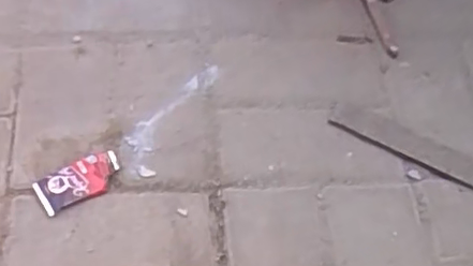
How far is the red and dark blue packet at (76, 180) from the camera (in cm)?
65.4
